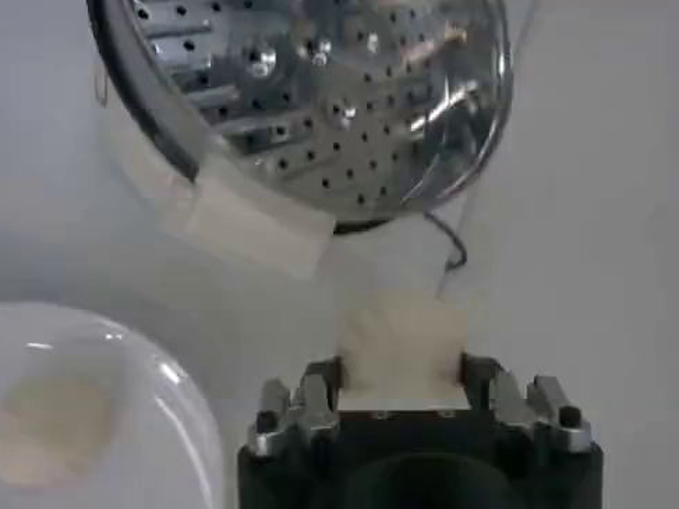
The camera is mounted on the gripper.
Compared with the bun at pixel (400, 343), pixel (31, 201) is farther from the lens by 7.2 inches.
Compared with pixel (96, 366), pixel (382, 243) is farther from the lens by 6.4 inches.
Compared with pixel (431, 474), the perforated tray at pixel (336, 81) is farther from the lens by 10.0 inches.
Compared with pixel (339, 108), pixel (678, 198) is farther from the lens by 14.2 inches.
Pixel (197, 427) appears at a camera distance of 15.7 inches.
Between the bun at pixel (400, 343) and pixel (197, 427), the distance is 10.7 inches.
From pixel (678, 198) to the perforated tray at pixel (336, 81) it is 26.8 inches.
